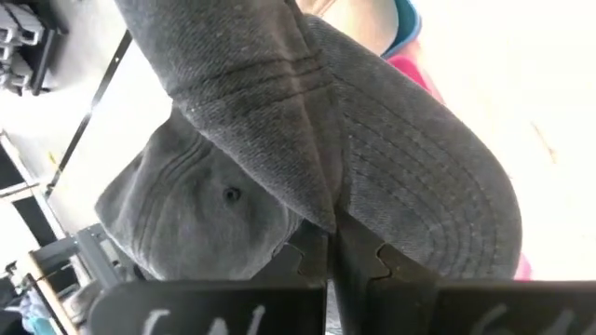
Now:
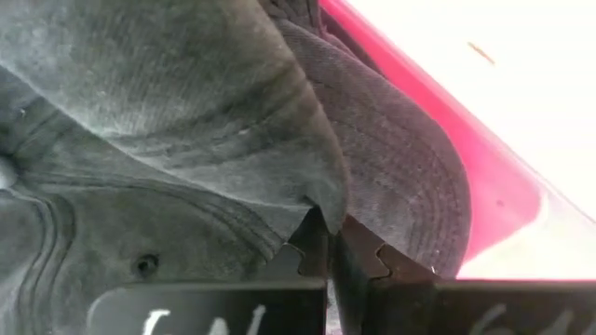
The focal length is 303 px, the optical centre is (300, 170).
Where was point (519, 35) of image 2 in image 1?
[525, 183]
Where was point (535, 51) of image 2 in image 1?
[529, 190]
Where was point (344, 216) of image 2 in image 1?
on the gripper
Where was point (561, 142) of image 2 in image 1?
[525, 225]
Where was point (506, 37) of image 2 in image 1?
[520, 181]
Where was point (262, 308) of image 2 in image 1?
on the gripper
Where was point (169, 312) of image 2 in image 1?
on the gripper
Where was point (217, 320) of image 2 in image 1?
on the gripper
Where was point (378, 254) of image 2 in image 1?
on the gripper
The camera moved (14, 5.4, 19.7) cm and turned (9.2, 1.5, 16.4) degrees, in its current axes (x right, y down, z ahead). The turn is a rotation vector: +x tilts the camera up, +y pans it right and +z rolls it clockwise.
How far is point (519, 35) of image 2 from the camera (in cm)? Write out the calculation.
In image 1: (525, 183)
Lens distortion: small
Without the rotation = (525, 183) rotated by (-9.2, -1.5, -16.4) degrees = (515, 168)
Shift in y = 168 - 35 = 133 px
Pixels from centre = 168 - 170 = -2 px
Depth = (focal length · move down - pixels from centre · move ahead) / shift = (303 · 5.4 - (-2) · 19.7) / 133 = (1636.2 - (-39.4)) / 133 = 1675.6 / 133 = 12.6 cm
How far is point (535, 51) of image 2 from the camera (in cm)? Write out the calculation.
In image 1: (529, 190)
Lens distortion: small
Without the rotation = (529, 190) rotated by (-9.2, -1.5, -16.4) degrees = (521, 174)
Shift in y = 174 - 51 = 123 px
Pixels from centre = 174 - 170 = 4 px
Depth = (focal length · move down - pixels from centre · move ahead) / shift = (303 · 5.4 - 4 · 19.7) / 123 = (1636.2 - 78.8) / 123 = 1557.4 / 123 = 12.7 cm
